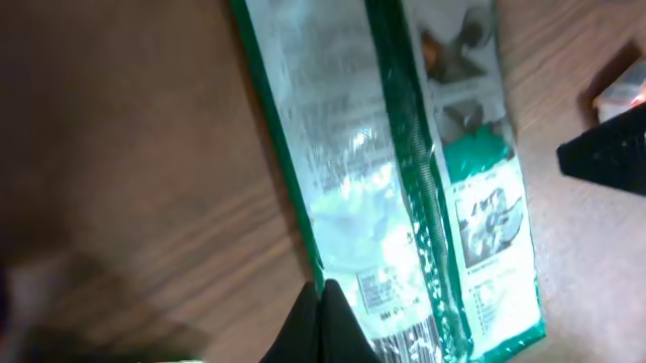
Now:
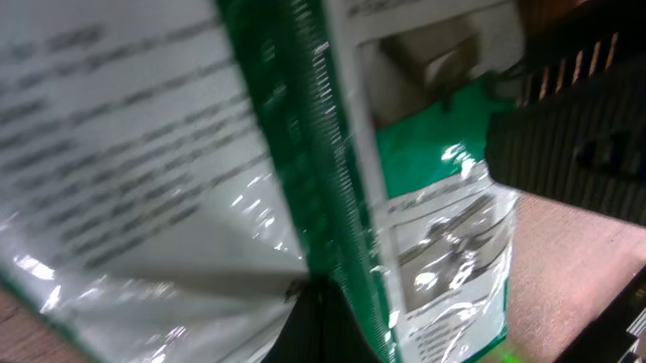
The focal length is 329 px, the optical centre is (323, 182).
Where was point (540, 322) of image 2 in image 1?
[592, 337]
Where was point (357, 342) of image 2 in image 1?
on the gripper
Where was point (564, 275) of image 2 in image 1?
[600, 289]
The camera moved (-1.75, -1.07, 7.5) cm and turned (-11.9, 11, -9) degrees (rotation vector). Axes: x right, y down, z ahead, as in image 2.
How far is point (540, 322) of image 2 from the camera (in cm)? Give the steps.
Same point in image 1: (592, 337)
Lens distortion: small
Without the rotation = (592, 337) rotated by (11.9, -11, 9) degrees = (468, 276)
Parallax in x = 468 - 540 = -72 px
Pixels from centre = 468 - 323 = 145 px
Depth = (focal length · move right - pixels from centre · move ahead) / parallax = (329 · (-1.75) - 145 · 7.5) / (-72) = (-575.75 - 1087.5) / (-72) = -1663.25 / (-72) = 23.1 cm
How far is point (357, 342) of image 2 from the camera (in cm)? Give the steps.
Same point in image 1: it moves with the camera, so can't triangulate
Depth ≈ 6.3 cm
